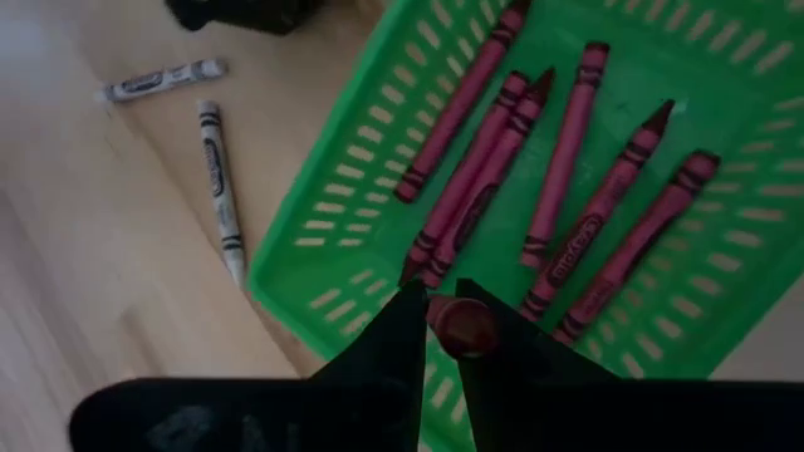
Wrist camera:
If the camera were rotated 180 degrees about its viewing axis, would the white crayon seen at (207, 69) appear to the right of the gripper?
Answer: yes
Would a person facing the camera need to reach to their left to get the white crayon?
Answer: no
